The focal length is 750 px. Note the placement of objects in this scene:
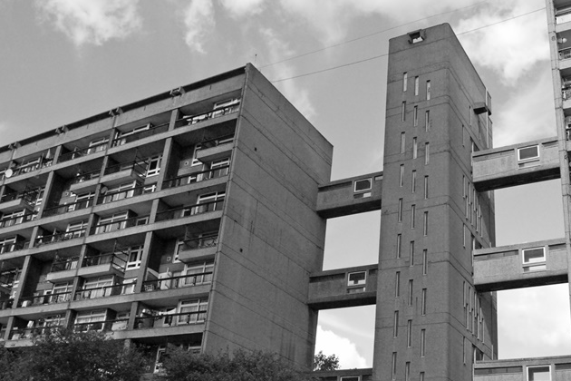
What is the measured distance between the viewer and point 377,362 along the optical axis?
3907 centimetres

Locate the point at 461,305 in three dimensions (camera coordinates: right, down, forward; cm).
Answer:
(953, 619, 3977)

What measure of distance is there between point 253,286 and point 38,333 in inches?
470

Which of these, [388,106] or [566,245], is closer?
[566,245]

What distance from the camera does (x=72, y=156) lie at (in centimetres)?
5639

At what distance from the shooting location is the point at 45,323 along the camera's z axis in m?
48.7

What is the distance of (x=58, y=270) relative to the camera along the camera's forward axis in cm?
5087

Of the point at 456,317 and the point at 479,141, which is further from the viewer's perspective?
the point at 479,141

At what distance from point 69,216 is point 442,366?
2768 cm

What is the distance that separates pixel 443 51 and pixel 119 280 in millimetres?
24695

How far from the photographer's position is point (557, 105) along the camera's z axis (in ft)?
128

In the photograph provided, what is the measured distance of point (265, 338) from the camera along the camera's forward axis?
42.8 m

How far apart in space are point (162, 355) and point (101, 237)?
12.7 meters

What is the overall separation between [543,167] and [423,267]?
8897mm

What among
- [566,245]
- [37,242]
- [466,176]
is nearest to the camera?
[566,245]

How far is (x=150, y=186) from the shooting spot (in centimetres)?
5014

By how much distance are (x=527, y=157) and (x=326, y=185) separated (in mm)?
14437

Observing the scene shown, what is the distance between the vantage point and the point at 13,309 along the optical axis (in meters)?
49.8

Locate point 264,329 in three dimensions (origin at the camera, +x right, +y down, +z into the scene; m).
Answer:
(-1.22, 8.02, 42.94)

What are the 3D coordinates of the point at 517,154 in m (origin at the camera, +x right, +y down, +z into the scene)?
(13.46, -2.08, 42.73)

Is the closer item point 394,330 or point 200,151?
point 394,330

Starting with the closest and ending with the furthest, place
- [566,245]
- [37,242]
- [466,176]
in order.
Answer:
1. [566,245]
2. [466,176]
3. [37,242]

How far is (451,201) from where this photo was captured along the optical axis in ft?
135
